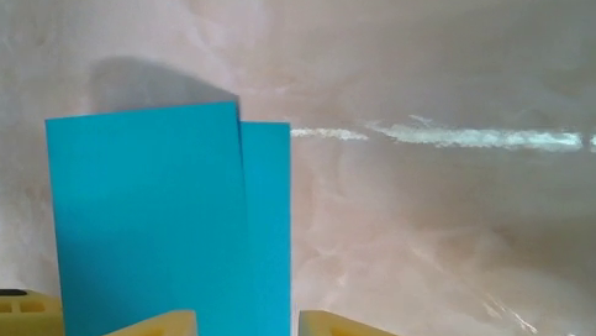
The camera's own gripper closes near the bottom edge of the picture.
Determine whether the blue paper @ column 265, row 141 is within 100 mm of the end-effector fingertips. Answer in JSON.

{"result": true}

